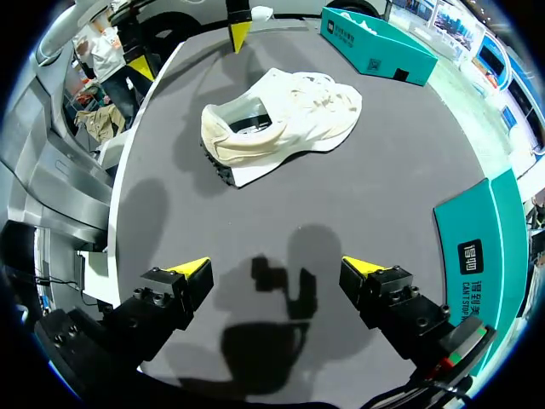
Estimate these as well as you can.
the surface at x=334, y=139 observed depth (cm) ... 27.1
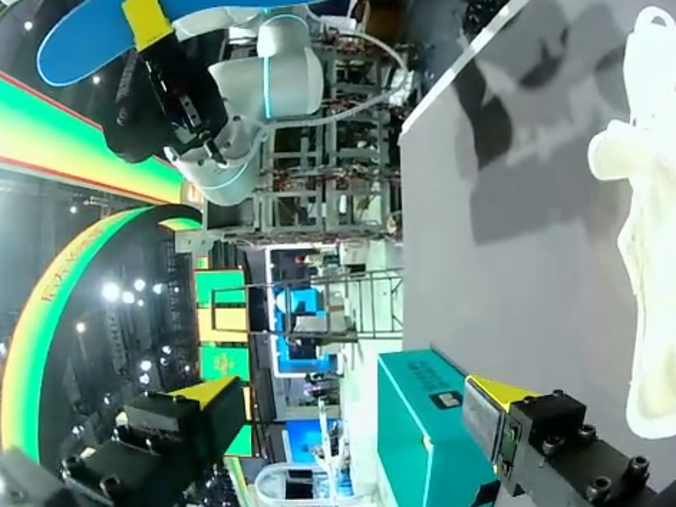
the surface at x=238, y=318 observed depth (cm) ... 248.1
